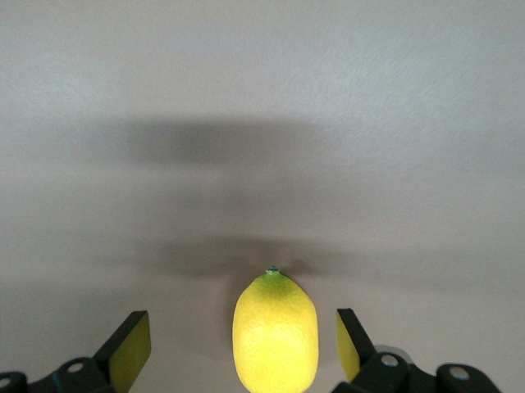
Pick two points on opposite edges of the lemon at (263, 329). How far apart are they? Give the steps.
Real size ≈ 5.5 cm
Endpoints: (233, 329), (317, 329)
Size in the image = 317 − 233 = 84 px
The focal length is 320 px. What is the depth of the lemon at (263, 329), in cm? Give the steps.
Distance = focal length × real size / size in the image = 320 × 5.5 / 84 = 21.0 cm
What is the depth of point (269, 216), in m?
0.23
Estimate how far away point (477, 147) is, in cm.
20.3
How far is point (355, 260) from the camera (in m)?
0.23
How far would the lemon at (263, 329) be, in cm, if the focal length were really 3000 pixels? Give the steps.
Distance = focal length × real size / size in the image = 3000 × 5.5 / 84 = 196.4 cm
